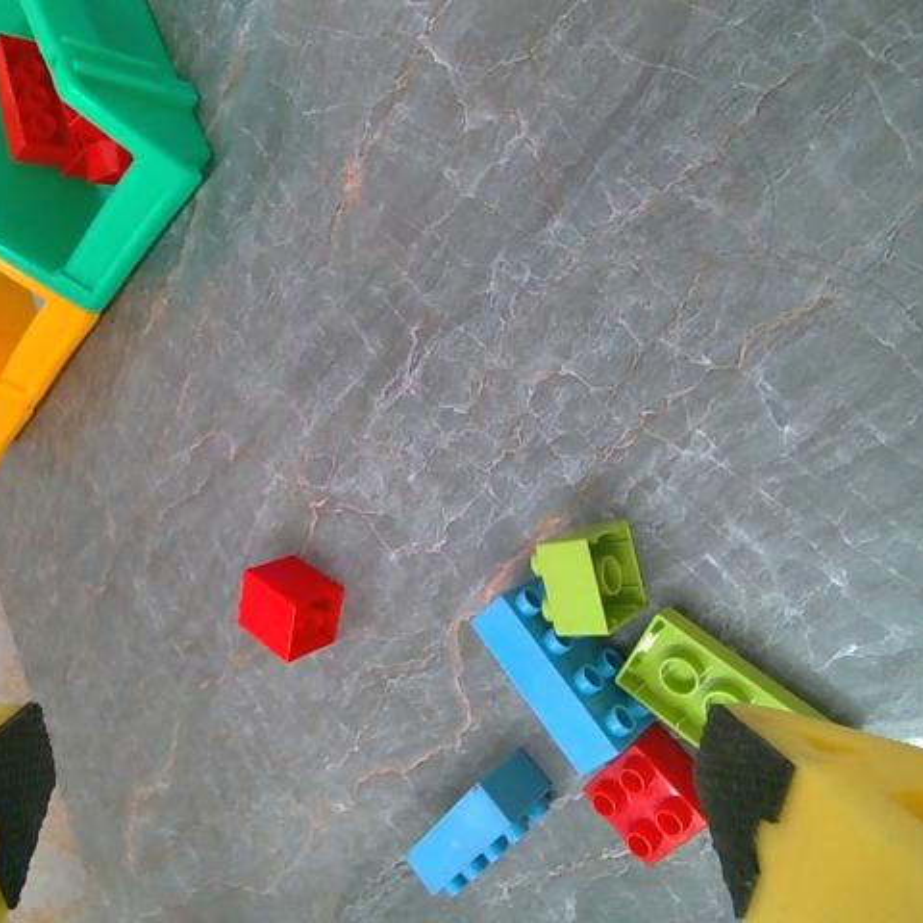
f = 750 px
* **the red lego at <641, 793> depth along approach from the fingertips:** 11 cm
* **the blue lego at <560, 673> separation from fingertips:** 18 cm
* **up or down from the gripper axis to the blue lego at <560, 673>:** Down
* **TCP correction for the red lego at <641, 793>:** Right: 9 cm; down: 14 cm
